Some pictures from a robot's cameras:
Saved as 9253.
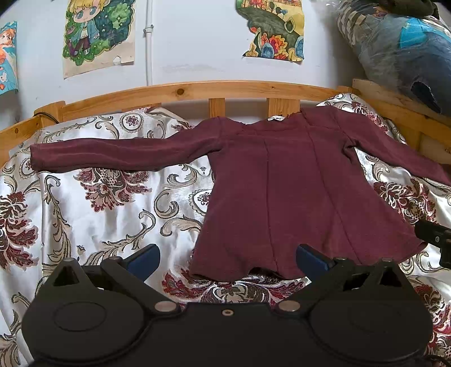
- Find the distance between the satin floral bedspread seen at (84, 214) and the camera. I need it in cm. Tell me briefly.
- It's roughly 26.7cm from the lens.
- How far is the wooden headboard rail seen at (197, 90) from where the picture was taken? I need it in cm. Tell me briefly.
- Roughly 55.3cm.
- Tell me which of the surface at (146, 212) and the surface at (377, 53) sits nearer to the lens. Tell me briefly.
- Should be the surface at (146, 212).
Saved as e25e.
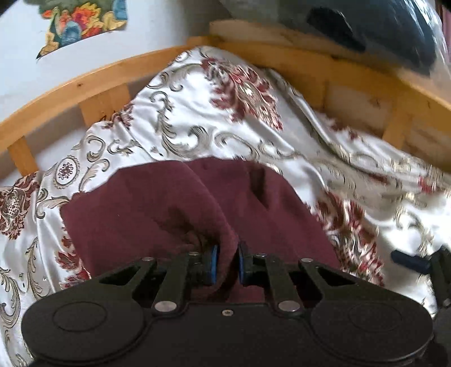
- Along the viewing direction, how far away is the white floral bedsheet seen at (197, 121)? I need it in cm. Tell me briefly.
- 32.6cm from the camera.
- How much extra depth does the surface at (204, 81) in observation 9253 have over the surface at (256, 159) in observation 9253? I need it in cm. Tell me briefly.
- The surface at (204, 81) in observation 9253 is 10.7cm farther back.
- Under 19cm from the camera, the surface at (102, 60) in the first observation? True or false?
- False.
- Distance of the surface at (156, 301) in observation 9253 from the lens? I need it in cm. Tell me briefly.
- 6.3cm or so.
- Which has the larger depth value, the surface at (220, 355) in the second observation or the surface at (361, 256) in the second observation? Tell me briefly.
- The farther one is the surface at (361, 256) in the second observation.
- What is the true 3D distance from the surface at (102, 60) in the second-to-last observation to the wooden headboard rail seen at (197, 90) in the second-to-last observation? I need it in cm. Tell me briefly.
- Approximately 33.4cm.
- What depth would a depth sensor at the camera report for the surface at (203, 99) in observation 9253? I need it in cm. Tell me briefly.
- Around 57.7cm.
